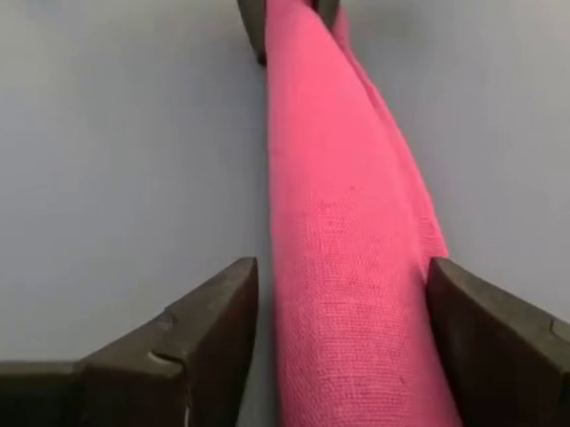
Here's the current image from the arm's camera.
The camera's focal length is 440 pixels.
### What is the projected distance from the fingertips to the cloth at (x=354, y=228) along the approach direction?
0.007 metres.

